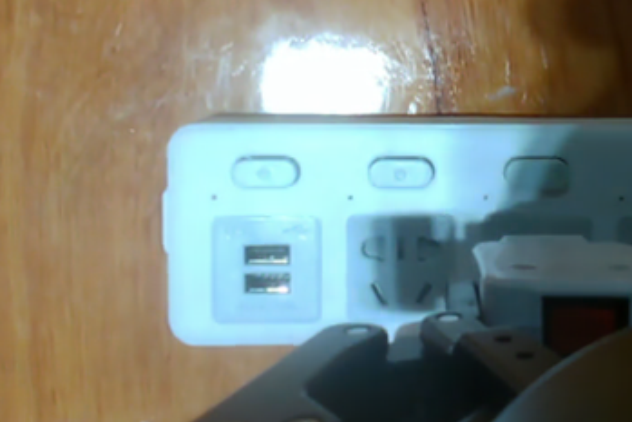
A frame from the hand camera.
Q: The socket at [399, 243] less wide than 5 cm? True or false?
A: true
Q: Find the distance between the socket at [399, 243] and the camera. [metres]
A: 0.254 m
